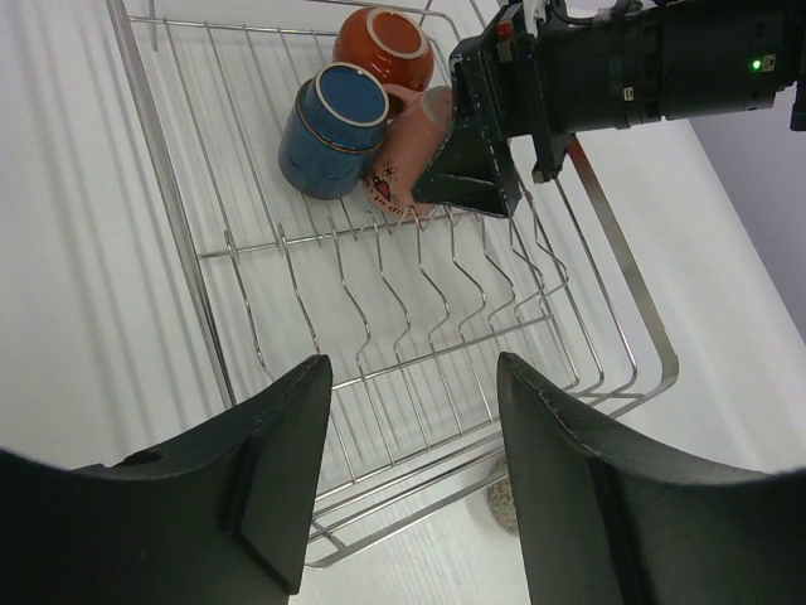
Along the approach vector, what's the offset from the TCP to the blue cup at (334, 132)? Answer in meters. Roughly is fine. 0.20
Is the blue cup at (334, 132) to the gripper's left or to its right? left
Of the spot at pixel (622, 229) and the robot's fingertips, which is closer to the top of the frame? the spot at pixel (622, 229)
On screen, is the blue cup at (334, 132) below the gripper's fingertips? no
